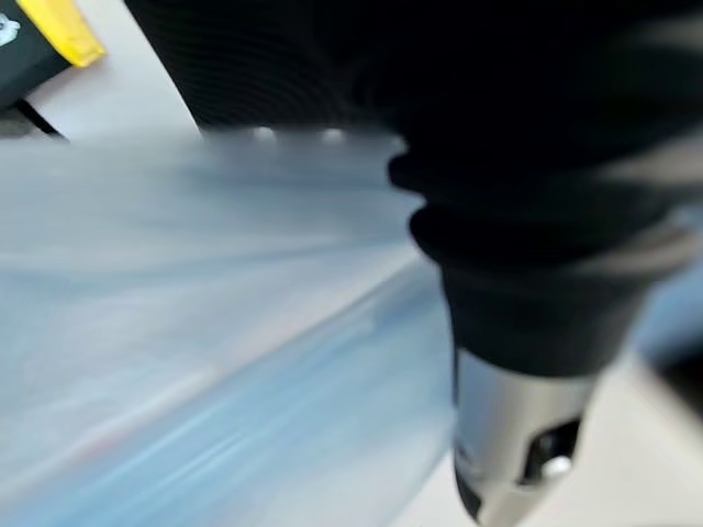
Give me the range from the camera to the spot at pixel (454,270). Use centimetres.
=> 8.6 cm
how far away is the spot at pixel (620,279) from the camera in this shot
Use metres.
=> 0.068 m
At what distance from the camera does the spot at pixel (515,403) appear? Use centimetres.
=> 9.6 cm
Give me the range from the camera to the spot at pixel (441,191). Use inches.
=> 3.1 in
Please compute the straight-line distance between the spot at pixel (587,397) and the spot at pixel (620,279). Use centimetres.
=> 4.3 cm
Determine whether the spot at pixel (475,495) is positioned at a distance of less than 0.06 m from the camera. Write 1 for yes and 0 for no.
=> 0
